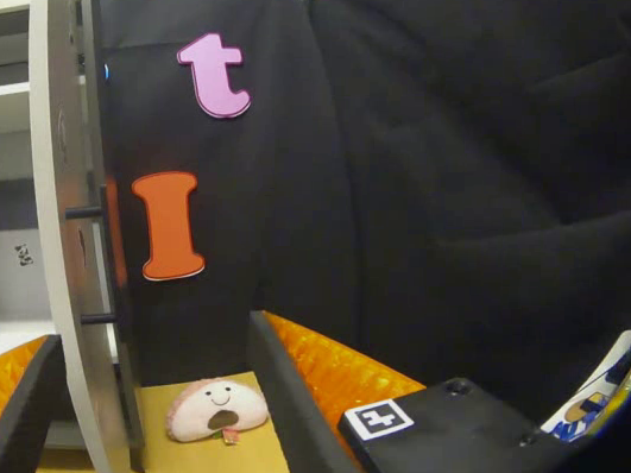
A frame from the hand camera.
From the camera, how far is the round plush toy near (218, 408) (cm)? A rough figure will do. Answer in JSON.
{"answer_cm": 51}
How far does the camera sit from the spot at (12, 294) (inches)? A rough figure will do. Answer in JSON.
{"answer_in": 17}
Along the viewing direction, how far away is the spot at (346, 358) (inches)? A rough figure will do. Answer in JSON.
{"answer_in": 5}
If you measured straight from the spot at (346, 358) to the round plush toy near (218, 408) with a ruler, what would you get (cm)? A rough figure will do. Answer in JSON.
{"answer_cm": 47}
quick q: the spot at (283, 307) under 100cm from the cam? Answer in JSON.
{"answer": true}
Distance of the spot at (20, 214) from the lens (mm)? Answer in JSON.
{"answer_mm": 426}
